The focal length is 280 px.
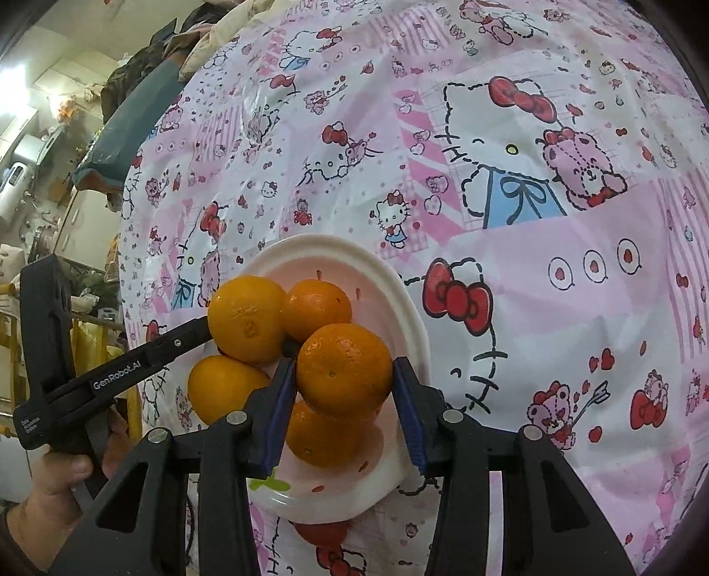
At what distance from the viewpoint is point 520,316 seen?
11.7cm

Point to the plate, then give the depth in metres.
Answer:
[309,244], 0.188 metres

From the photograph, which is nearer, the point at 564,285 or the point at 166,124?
the point at 564,285

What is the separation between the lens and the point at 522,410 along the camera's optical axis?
0.354 feet

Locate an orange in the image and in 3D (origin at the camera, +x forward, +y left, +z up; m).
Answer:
(345, 369), at (0.100, 0.003, -0.030)

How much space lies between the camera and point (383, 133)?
19.9cm

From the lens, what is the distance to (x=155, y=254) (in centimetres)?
31.7

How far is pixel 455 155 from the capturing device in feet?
0.528

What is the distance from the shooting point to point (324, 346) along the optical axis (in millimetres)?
107

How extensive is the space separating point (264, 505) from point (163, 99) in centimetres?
75.2

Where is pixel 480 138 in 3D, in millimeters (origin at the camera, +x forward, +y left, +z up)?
(153, -86, 101)

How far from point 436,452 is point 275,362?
15.0cm

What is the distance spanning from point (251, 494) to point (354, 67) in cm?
41.5

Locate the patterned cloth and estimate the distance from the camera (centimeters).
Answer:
(556, 289), 11.1 centimeters

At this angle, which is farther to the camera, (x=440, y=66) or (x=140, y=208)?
(x=140, y=208)

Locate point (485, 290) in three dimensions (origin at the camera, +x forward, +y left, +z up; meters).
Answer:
(0.130, -0.067, -0.001)

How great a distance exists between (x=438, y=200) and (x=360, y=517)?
205 millimetres

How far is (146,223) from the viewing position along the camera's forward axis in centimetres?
35.6

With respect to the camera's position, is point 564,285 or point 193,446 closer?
point 193,446

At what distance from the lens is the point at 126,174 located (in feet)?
1.111
